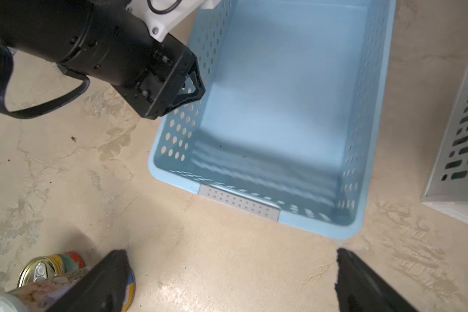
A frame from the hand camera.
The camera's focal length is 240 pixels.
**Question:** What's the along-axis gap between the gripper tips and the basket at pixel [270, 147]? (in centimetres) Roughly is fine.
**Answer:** 21

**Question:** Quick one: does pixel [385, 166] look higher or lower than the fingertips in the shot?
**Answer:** higher

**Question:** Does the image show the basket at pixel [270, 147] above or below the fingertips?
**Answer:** above

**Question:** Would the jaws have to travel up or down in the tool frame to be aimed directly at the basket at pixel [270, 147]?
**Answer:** down

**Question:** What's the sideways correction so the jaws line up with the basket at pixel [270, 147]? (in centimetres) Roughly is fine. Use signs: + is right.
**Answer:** 5

